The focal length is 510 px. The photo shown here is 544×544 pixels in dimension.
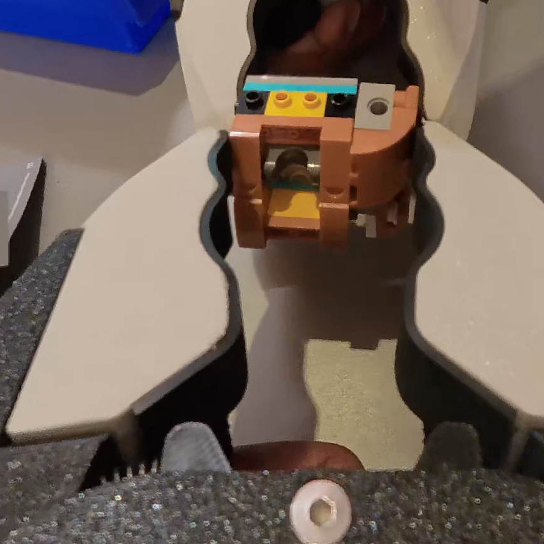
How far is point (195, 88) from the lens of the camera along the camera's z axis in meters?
0.147

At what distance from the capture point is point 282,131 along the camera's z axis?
12.8cm

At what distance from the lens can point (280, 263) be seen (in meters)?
0.202

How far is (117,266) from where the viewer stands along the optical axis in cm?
8.9

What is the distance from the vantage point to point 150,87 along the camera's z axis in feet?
0.852

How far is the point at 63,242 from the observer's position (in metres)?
0.094

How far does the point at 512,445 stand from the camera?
0.066m

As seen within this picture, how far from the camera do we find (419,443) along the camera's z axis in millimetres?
166

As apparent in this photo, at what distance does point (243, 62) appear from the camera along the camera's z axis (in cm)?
14.2
